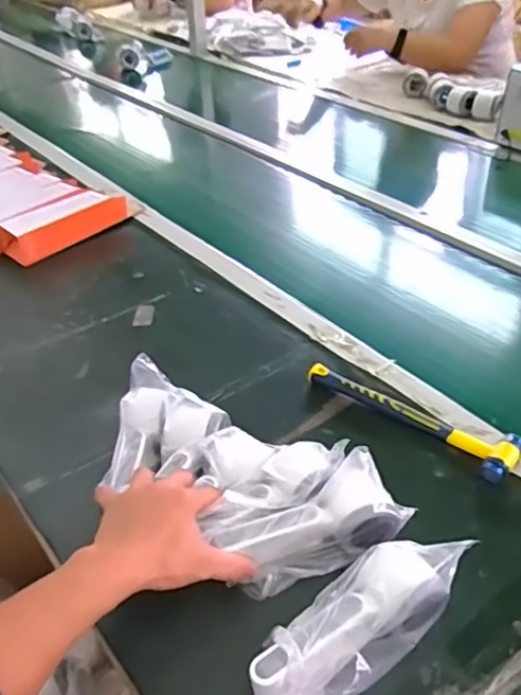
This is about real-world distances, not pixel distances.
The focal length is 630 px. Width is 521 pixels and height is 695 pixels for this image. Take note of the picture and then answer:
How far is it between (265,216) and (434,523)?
1.819 metres

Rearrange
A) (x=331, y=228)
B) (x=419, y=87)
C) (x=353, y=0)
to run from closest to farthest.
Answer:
(x=419, y=87) < (x=353, y=0) < (x=331, y=228)

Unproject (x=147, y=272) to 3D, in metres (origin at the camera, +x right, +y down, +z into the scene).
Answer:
(-0.175, -0.115, 0.992)

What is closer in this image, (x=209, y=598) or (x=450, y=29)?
(x=209, y=598)

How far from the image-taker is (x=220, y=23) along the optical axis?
6.671ft

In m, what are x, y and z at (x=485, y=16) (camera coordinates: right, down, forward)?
(0.584, -0.855, 1.704)

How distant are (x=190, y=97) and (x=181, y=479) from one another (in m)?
2.092

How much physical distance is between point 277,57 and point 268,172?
431 millimetres

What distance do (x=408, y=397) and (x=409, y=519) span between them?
189 mm

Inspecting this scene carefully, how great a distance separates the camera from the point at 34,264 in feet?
3.351

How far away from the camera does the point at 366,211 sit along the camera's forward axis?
217.5 centimetres

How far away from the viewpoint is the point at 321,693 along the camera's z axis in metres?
0.450

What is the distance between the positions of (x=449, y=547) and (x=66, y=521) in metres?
0.366

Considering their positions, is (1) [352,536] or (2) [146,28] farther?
(2) [146,28]

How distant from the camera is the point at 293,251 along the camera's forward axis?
4.997 feet

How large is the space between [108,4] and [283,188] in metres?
1.074

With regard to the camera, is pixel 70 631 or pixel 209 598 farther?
pixel 209 598

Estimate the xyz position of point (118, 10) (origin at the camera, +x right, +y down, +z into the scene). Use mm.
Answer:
(-541, -1275, 2483)

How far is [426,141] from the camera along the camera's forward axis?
2.063m

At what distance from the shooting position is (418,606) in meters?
0.475

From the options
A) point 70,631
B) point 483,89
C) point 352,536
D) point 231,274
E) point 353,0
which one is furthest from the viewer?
point 353,0

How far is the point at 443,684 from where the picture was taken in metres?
0.469

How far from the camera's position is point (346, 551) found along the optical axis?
21.44 inches
